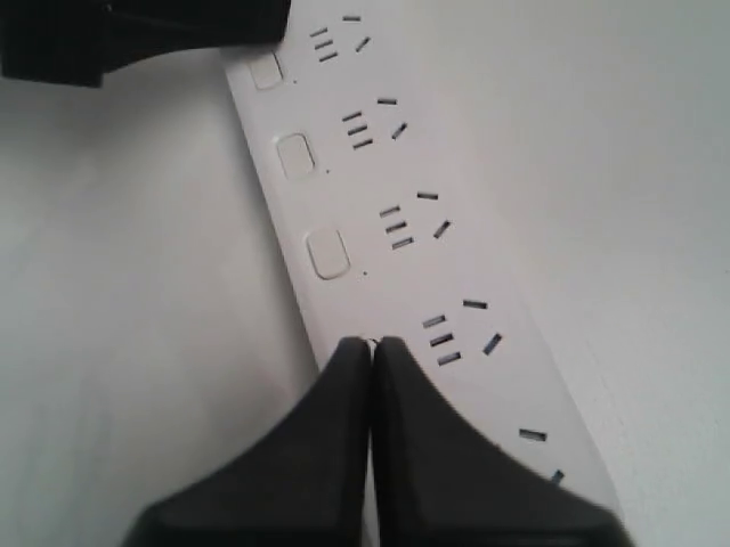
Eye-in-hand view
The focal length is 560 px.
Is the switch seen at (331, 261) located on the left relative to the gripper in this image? Yes
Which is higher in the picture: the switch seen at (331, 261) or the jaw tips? The switch seen at (331, 261)
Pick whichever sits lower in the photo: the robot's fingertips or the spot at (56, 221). The robot's fingertips
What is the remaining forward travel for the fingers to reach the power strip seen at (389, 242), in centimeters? 8.4
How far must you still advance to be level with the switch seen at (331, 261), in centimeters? 8.2
